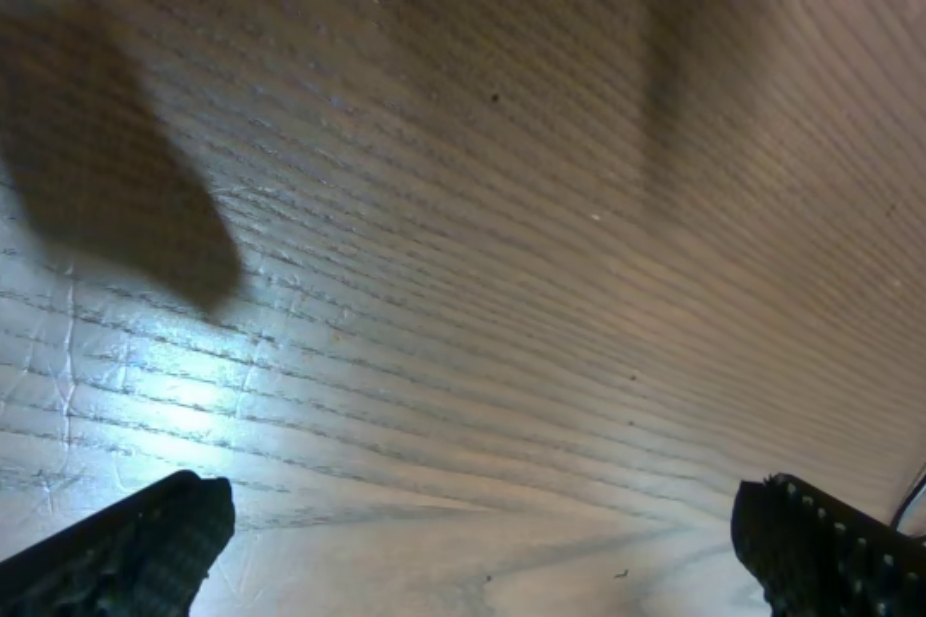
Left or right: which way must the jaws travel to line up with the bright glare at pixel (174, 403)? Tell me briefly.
With the gripper as reference, the bright glare at pixel (174, 403) sits to the left.

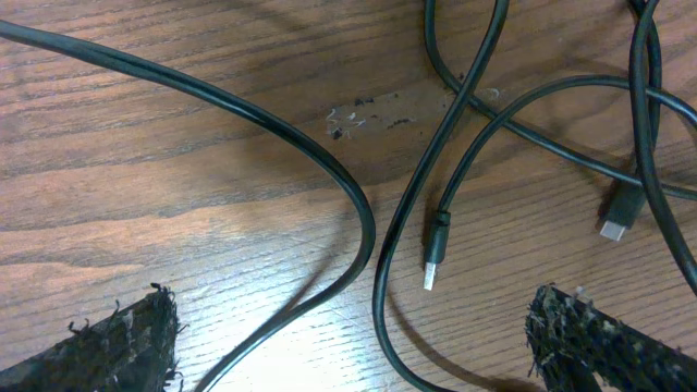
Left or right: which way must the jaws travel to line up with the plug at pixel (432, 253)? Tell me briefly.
With the gripper as reference, the plug at pixel (432, 253) sits to the right.

